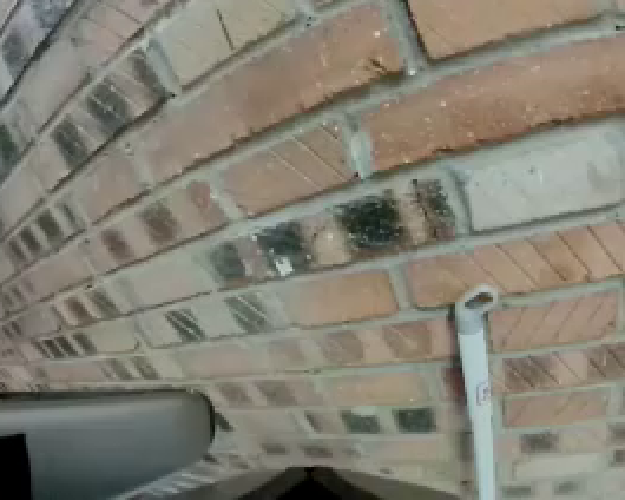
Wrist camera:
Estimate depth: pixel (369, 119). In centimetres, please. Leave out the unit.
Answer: 23.8
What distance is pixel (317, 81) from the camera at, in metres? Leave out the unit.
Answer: 0.236
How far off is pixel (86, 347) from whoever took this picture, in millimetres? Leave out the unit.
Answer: 527
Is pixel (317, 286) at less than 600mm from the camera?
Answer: Yep.
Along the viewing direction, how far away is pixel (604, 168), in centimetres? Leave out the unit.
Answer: 19.8
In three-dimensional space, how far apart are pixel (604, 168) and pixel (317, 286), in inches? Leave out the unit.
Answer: 9.6
